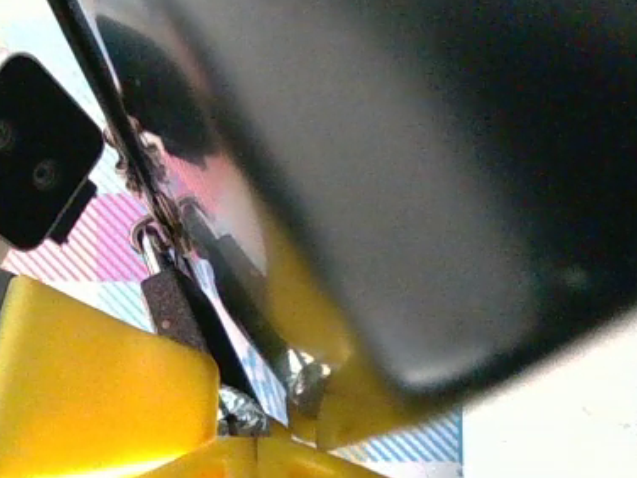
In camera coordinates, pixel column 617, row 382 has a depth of 0.328m.
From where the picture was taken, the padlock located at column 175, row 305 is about 0.139m away.
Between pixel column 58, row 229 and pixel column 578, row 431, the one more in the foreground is pixel column 58, row 229.
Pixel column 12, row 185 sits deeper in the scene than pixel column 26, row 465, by 0.077m.
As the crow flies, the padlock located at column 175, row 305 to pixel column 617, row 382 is 0.259m.
